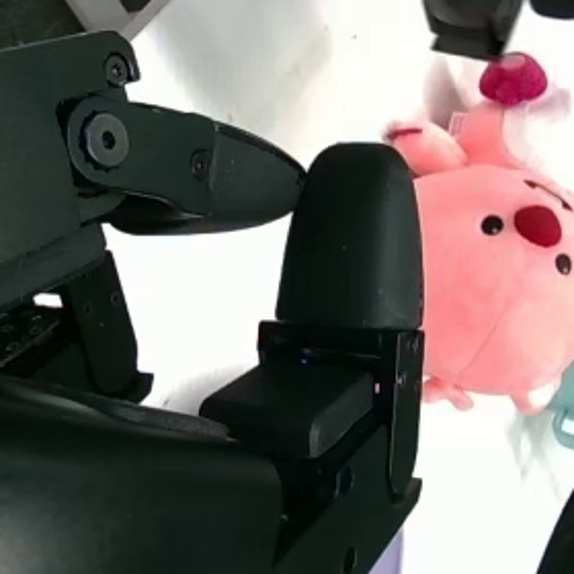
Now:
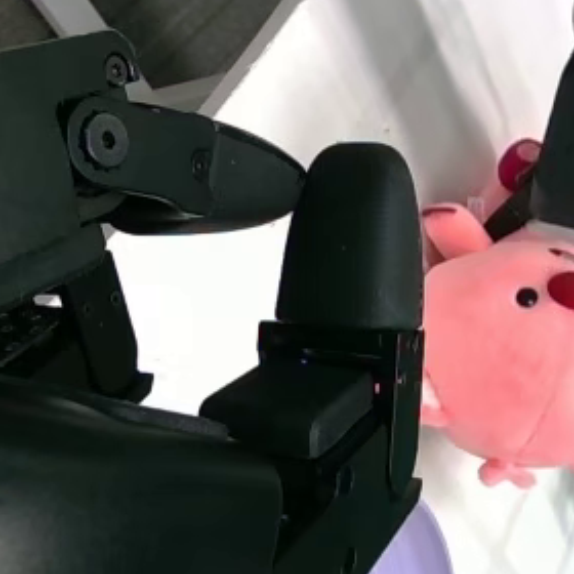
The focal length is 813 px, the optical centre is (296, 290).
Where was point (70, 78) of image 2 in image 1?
on the gripper
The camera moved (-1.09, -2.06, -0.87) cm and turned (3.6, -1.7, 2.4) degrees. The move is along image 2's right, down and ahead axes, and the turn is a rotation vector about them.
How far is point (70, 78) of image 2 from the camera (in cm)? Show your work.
Match in image 1: it moves with the camera, so can't triangulate
Estimated depth ≈ 9.4 cm
